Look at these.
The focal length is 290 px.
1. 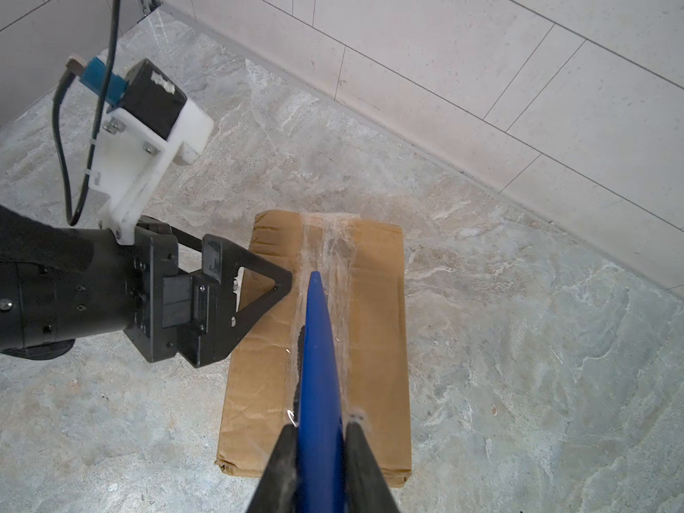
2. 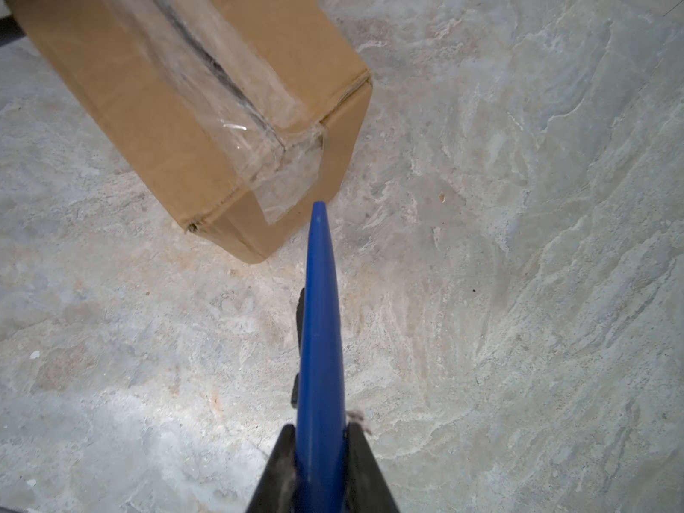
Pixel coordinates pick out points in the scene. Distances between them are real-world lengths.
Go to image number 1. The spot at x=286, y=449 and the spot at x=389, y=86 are 53.0 cm apart.
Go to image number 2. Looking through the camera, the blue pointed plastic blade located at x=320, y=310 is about 9.5 cm away.
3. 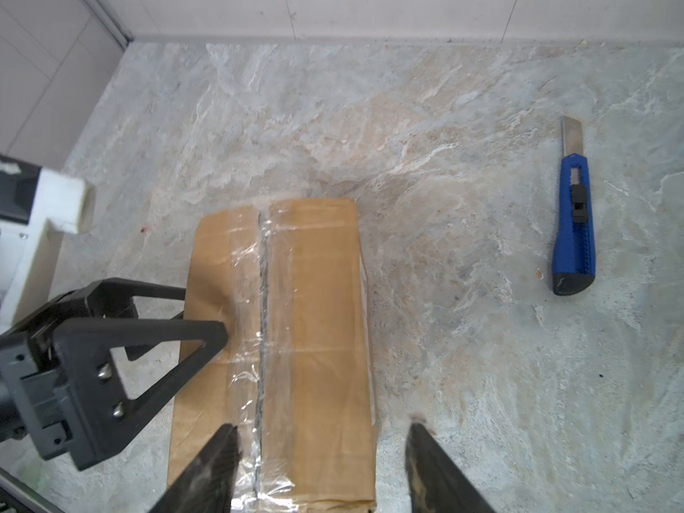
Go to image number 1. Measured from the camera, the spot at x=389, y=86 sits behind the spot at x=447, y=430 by 14.2 cm.
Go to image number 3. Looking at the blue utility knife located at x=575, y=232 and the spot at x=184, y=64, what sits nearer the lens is the blue utility knife located at x=575, y=232.
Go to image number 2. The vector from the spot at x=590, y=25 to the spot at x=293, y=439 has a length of 54.7 cm.
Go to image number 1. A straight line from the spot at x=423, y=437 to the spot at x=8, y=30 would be 78.5 cm long.
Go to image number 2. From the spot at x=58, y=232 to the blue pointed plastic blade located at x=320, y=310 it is 33.2 cm.
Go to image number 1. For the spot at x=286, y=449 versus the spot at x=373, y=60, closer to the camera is the spot at x=286, y=449.
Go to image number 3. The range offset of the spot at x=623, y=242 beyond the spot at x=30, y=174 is 19.4 cm.
